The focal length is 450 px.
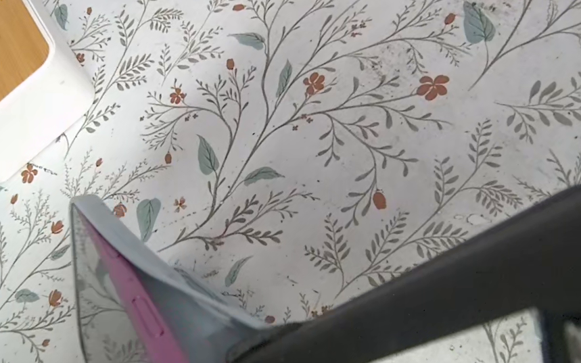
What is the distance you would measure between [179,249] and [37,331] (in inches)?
4.78

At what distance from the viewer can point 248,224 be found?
0.306 metres

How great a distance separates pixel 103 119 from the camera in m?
0.360

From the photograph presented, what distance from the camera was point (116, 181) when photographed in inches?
13.24

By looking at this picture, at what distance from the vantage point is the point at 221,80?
1.161 feet

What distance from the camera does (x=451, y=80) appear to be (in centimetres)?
32.1

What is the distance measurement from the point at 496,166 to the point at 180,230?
20.0 centimetres

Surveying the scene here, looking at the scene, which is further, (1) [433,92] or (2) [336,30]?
(2) [336,30]

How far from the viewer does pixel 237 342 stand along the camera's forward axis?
0.105 m

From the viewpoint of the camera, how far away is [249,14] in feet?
1.223

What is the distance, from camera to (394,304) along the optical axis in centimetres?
8.1

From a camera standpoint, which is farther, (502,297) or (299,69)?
(299,69)

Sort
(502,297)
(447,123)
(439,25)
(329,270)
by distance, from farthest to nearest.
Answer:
(439,25) > (447,123) > (329,270) > (502,297)

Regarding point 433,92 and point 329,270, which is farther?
point 433,92

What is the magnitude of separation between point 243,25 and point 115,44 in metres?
0.116

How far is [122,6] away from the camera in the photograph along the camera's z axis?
1.328ft

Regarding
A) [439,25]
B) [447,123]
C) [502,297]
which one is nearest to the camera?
[502,297]

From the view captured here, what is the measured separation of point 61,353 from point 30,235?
9.6 centimetres

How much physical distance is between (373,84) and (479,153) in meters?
0.079

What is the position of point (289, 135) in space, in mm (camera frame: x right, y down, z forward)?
(-4, -29, 326)

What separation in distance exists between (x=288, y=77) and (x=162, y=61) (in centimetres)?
11.0

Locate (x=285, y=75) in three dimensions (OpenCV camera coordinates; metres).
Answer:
(-0.007, -0.072, 0.346)

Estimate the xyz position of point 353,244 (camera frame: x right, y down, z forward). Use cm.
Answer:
(3.5, 3.7, 29.0)
